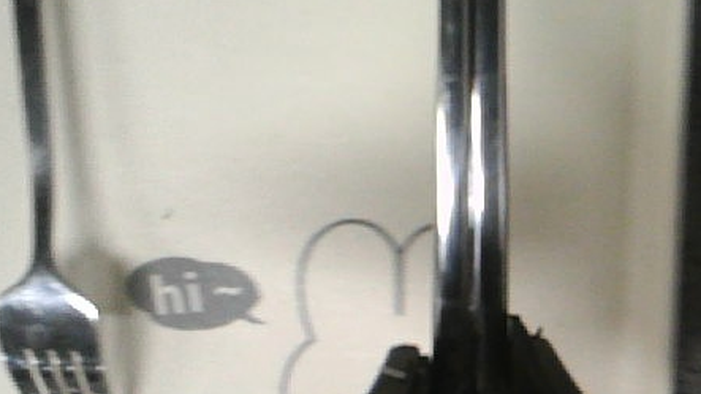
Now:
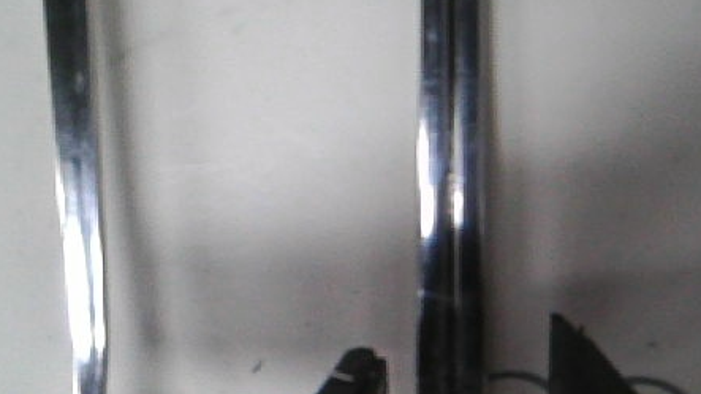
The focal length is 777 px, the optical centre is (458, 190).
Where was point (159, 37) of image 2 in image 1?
out of view
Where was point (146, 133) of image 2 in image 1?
[82, 44]
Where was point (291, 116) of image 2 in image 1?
[183, 28]
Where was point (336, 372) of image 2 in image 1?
on the gripper
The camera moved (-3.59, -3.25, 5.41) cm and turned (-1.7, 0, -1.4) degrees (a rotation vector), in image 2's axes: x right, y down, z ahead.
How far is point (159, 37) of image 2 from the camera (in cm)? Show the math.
In image 1: out of view, so can't triangulate
Estimated depth ≈ 12.5 cm
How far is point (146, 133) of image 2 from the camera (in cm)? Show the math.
In image 1: (82, 44)
Lens distortion: small
With the camera's turn undone = (82, 44) rotated by (1.7, 0, 1.4) degrees = (84, 11)
Shift in y = 11 − 133 = -122 px
Pixels from centre = 11 − 190 = -179 px
Depth = (focal length × move down − pixels from centre × move ahead) ÷ shift = (777 × (-3.25) − (-179) × 5.41) ÷ (-122) = (-2525.25 − (-968.39)) ÷ (-122) = -1556.86 ÷ (-122) = 12.8 cm
